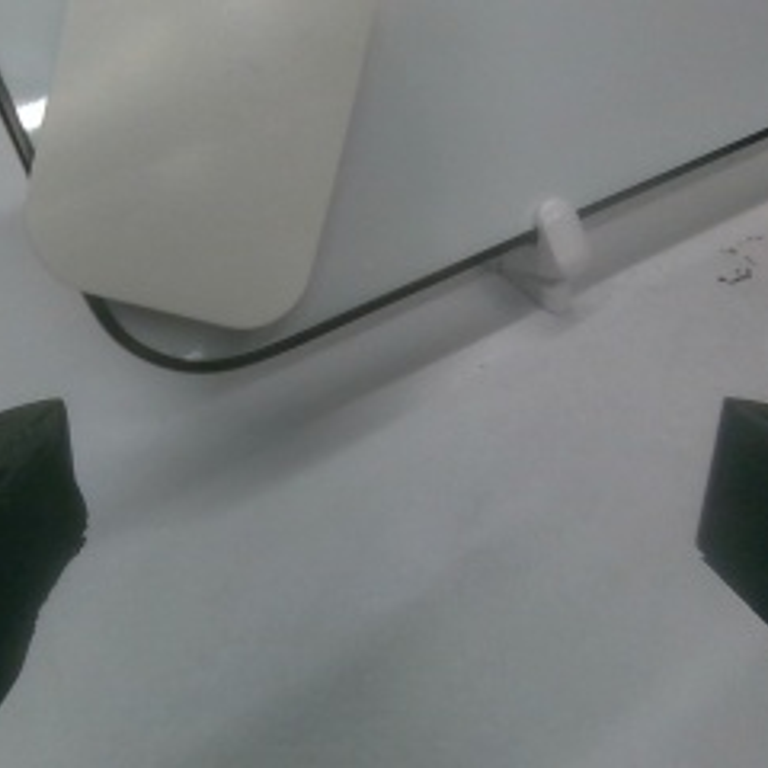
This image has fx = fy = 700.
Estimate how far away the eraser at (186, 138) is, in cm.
14.9
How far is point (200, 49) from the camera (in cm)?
14.9
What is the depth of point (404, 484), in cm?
18.3
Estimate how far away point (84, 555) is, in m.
0.175
